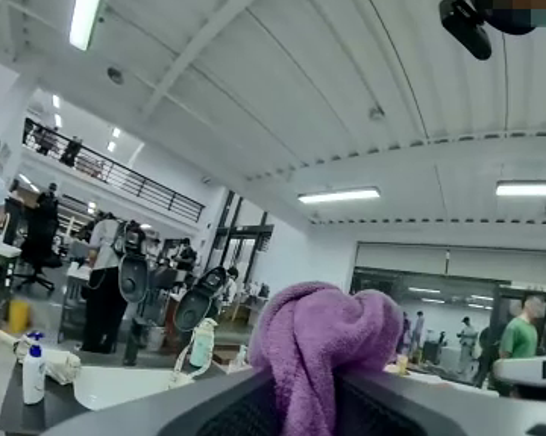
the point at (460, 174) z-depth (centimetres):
213.1
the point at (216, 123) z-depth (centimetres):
273.6
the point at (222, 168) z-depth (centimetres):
360.3
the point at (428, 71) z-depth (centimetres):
134.5
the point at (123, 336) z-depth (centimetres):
247.6
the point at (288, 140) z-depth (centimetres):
268.2
